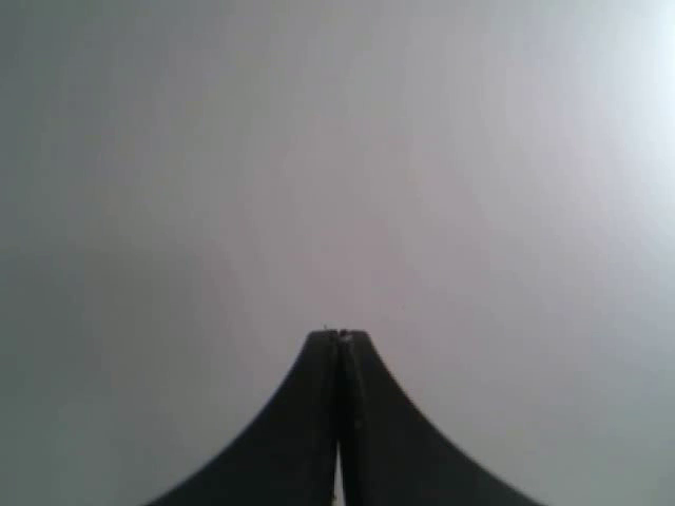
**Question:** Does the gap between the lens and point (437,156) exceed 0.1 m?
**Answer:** Yes

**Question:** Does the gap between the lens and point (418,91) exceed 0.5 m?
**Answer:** No

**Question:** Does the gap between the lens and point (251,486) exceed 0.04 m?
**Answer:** Yes

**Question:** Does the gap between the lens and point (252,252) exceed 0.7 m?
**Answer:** No

